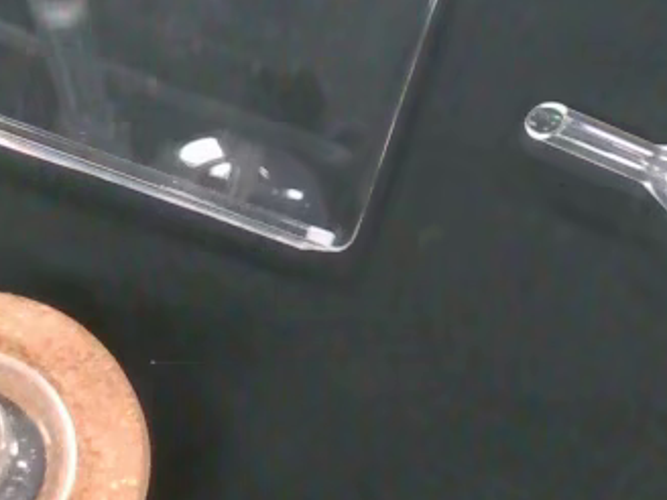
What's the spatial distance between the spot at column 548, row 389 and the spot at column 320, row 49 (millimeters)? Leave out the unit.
111
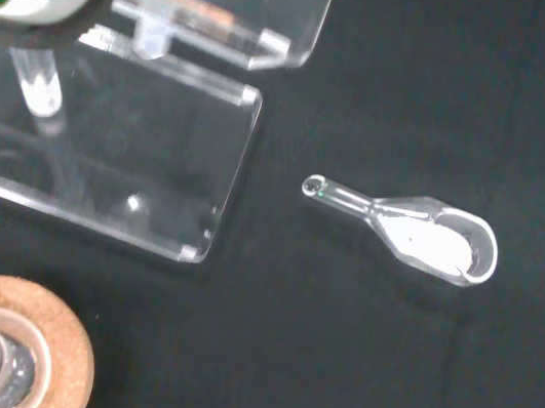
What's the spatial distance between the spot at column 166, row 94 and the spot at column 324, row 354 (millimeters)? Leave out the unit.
154
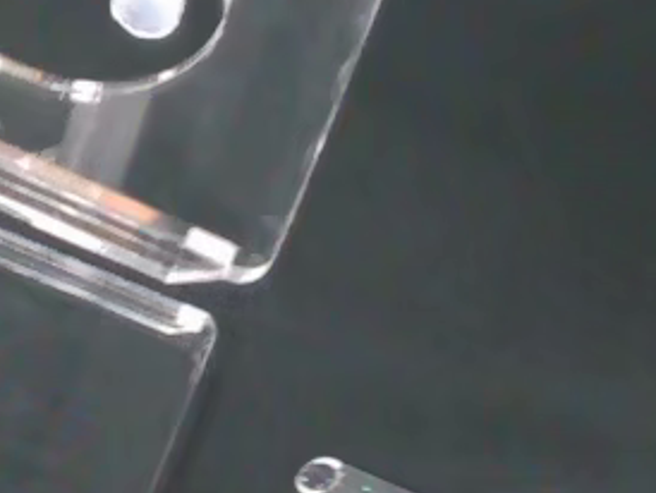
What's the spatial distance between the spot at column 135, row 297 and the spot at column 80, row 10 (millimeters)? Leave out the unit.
89
